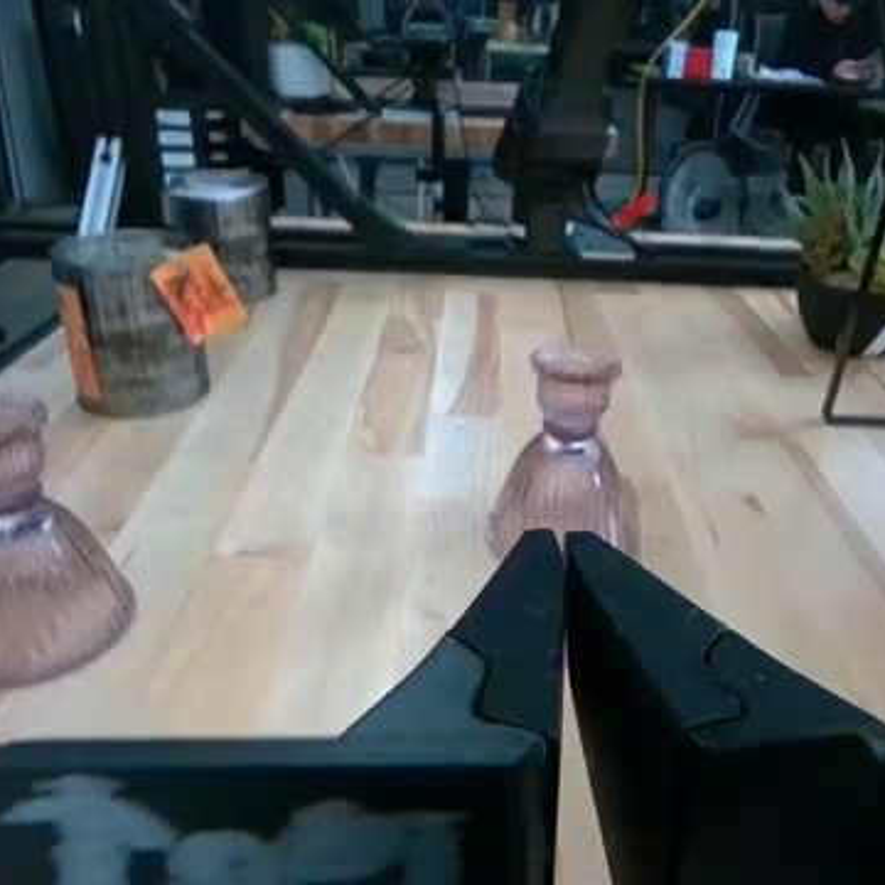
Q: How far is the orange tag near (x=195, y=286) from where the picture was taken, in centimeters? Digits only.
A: 44.6
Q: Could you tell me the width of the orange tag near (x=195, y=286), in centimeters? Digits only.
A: 3.4
